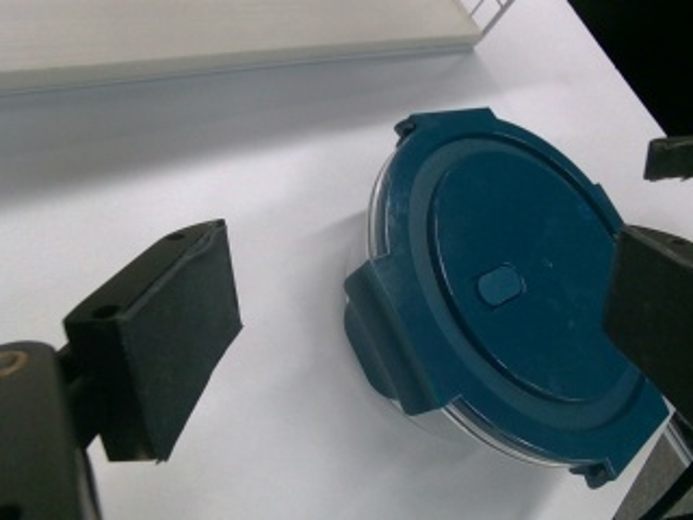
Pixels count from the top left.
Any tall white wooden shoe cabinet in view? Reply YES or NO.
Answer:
NO
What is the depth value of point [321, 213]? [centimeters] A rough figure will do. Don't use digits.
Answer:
Twenty-three centimetres
